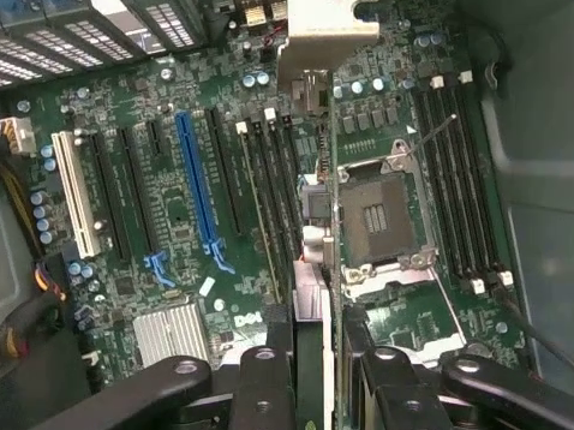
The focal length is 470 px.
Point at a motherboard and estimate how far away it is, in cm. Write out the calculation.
Location: (195, 165)
Opposite edges: (68, 269), (490, 162)
Size in pixels = √((490 − 68)² + (269 − 162)²) = 435 px
True size ≈ 30.5 cm
Depth = focal length × true size / size in pixels = 470 × 30.5 / 435 = 33.0 cm
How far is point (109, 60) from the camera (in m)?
0.310
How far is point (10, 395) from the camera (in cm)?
23.3
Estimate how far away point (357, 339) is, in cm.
12.2
